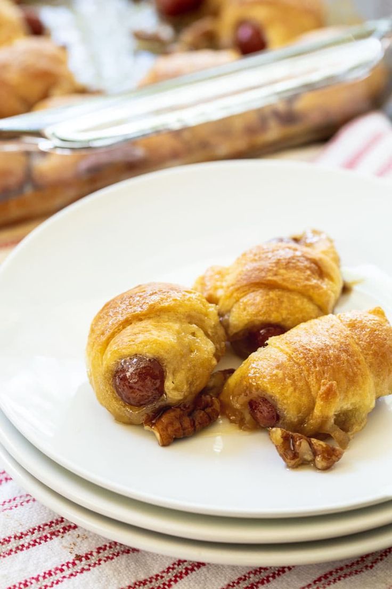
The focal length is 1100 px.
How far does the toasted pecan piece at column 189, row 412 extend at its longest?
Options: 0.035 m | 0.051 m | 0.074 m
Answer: 0.035 m
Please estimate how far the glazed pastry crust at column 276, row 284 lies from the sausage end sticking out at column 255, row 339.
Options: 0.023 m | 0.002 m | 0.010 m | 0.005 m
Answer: 0.023 m
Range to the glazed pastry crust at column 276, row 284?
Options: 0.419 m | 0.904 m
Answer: 0.419 m
